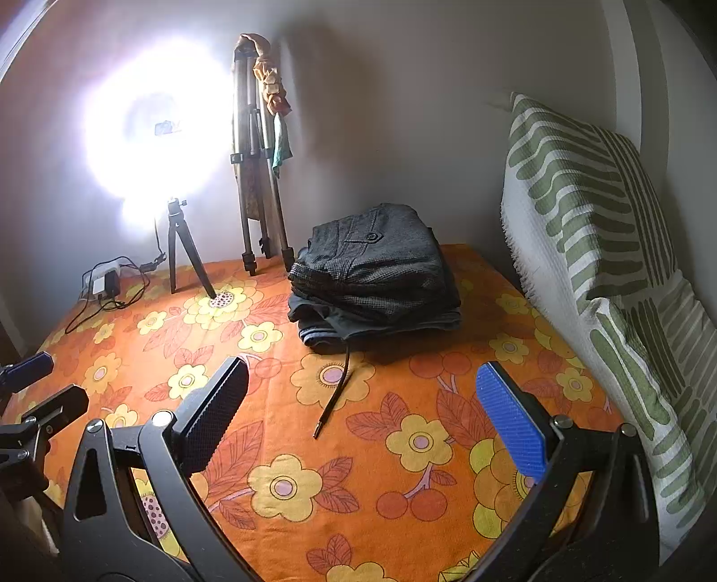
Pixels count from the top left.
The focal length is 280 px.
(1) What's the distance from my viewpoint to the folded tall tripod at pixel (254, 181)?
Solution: About 49.0 centimeters
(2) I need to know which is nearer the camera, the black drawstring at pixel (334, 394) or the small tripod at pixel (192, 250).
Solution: The black drawstring
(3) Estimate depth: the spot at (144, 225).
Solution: About 51.8 centimeters
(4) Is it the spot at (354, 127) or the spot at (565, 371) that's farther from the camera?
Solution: The spot at (354, 127)
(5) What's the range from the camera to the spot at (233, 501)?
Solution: About 17.7 centimeters
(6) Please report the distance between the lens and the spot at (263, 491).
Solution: About 19.1 centimeters
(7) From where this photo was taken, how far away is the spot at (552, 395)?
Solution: About 26.6 centimeters
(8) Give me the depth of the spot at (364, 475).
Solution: About 21.2 centimeters
